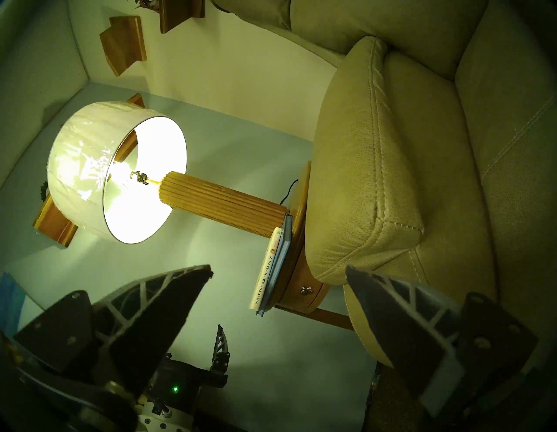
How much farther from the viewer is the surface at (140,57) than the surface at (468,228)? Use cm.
95.0
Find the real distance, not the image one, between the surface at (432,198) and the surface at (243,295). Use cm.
87.9
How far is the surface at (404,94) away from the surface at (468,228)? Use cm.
19.8
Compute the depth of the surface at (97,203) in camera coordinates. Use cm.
50.3
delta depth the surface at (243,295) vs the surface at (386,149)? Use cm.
74.9
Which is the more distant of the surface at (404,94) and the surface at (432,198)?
surface at (404,94)
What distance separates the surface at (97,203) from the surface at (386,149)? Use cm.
65.8
